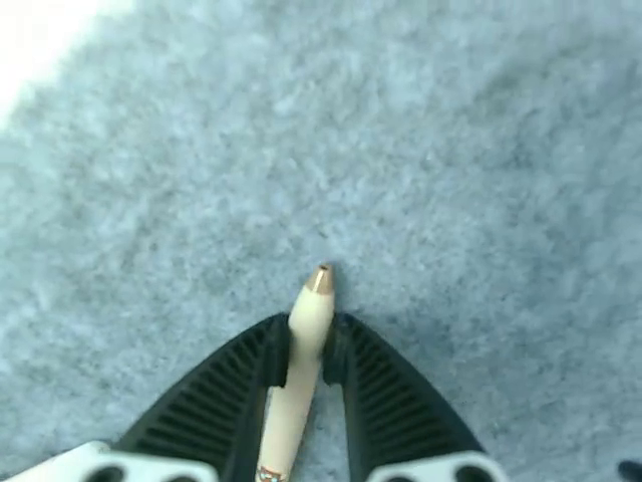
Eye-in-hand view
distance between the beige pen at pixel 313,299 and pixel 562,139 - 7 cm
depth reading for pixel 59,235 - 11 cm
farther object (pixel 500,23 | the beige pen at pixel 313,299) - the beige pen at pixel 313,299
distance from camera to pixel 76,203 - 10 cm
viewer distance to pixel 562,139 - 10 cm
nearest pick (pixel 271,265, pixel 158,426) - pixel 158,426
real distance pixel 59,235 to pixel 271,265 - 5 cm
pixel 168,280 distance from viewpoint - 12 cm
